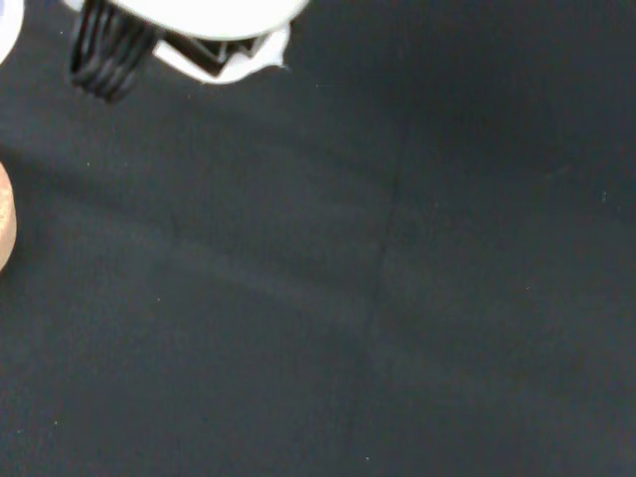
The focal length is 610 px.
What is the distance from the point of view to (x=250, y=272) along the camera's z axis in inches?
13.21

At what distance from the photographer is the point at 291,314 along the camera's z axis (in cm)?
33.6

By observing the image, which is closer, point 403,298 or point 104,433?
point 104,433

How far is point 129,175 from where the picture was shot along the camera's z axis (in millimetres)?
329

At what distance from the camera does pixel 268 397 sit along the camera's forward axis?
12.33 inches

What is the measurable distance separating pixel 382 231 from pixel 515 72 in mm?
205

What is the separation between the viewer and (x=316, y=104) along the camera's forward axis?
0.398 metres

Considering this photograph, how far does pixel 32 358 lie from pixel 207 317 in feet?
0.270

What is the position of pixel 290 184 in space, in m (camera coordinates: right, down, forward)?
(-0.018, -0.033, 0.367)

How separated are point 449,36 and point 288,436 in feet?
1.076

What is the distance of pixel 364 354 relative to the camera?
344 mm

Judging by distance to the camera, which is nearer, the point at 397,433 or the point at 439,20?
the point at 397,433

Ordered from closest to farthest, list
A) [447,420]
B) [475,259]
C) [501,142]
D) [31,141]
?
[31,141] < [447,420] < [475,259] < [501,142]

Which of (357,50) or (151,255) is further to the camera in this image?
(357,50)

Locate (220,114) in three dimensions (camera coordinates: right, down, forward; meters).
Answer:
(-0.061, -0.075, 0.366)

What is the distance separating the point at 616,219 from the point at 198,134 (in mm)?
324

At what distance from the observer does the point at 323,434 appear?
317mm

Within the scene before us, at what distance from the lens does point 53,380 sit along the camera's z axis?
0.278 m

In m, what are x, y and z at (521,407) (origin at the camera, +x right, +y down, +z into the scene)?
(0.122, 0.103, 0.372)

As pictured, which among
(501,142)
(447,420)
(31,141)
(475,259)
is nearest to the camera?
(31,141)

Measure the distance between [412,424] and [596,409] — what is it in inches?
5.43

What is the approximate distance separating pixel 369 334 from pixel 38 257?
0.587 feet

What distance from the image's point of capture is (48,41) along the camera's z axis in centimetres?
34.0
